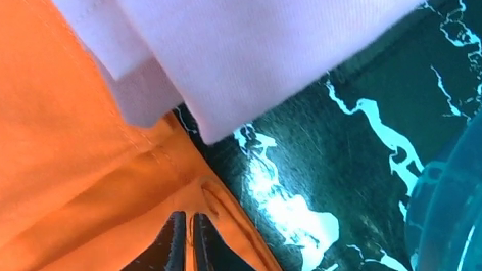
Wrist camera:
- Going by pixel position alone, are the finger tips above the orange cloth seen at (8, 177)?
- no
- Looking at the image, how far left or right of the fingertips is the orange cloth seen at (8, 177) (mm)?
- left 84 mm
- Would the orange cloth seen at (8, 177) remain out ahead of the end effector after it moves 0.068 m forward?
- no
